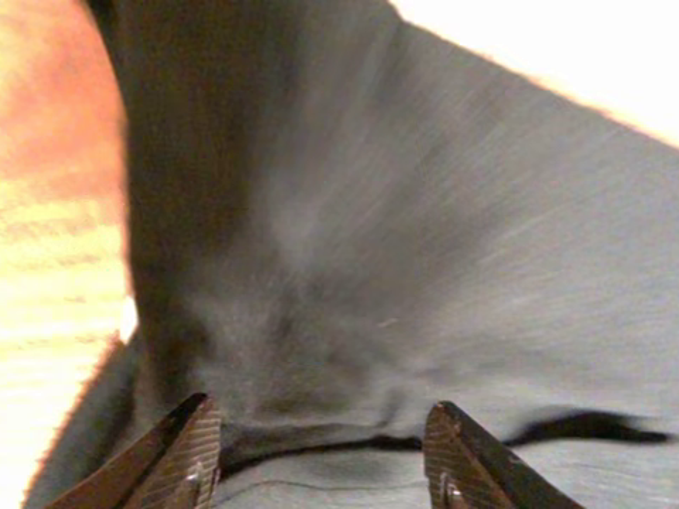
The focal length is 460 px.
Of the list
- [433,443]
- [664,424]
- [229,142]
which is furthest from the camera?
[664,424]

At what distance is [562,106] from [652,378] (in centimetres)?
10.6

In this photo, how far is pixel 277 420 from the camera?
0.473ft

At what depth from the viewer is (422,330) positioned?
140mm

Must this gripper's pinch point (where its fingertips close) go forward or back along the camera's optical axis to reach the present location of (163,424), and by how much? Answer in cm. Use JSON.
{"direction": "back", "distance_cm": 1.9}

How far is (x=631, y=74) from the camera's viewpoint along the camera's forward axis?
0.119 m

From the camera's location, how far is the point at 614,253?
140mm

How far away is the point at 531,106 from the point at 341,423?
0.109m

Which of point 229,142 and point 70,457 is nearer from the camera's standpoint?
point 229,142

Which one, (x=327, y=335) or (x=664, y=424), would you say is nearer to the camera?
(x=327, y=335)

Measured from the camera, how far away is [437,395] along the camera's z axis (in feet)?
0.496

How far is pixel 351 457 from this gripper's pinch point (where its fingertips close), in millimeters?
69

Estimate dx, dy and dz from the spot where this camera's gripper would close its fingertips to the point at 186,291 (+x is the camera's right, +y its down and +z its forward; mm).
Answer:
(-38, -24, 30)

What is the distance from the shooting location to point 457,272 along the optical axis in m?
0.136

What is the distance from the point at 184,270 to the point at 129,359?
3.3cm

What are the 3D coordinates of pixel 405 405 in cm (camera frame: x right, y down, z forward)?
(2.1, 4.9, 14.9)

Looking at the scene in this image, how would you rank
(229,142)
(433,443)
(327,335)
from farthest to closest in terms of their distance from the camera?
(327,335) → (229,142) → (433,443)

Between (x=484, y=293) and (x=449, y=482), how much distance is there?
0.070 m

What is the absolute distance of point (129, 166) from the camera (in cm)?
11.0

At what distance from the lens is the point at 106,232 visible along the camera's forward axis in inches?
4.55

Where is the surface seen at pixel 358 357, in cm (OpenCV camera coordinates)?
(0.6, 3.1, 13.9)

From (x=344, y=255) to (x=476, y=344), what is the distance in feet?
0.177

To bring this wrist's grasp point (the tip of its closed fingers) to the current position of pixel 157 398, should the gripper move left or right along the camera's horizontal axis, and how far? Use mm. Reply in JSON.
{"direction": "left", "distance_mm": 51}

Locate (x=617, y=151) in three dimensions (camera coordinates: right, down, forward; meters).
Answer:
(0.076, -0.028, 0.127)

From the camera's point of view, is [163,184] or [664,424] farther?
[664,424]

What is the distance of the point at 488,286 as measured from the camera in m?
0.139

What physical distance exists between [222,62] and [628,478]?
0.682 ft
